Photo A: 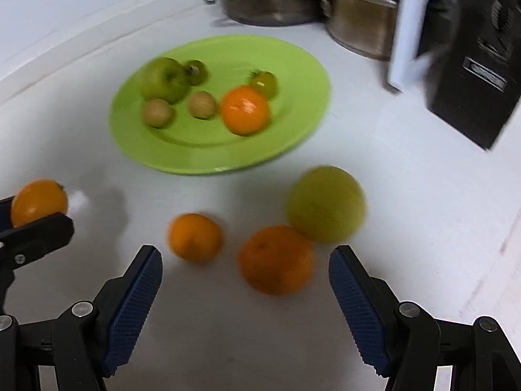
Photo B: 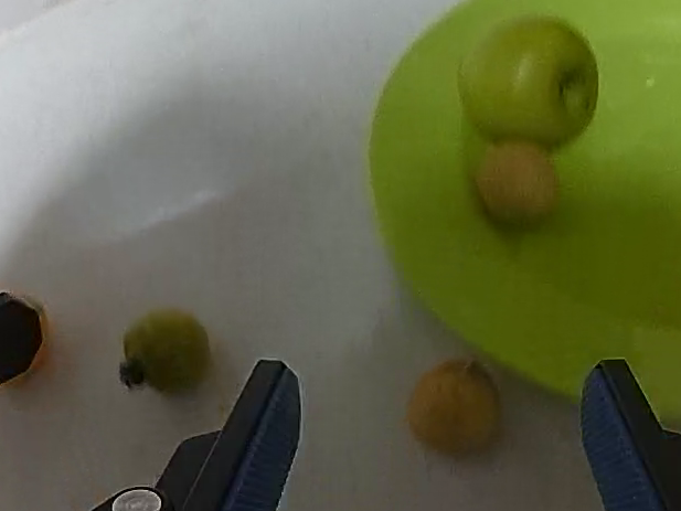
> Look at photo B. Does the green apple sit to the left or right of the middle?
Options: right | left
right
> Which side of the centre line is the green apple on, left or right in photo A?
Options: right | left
left
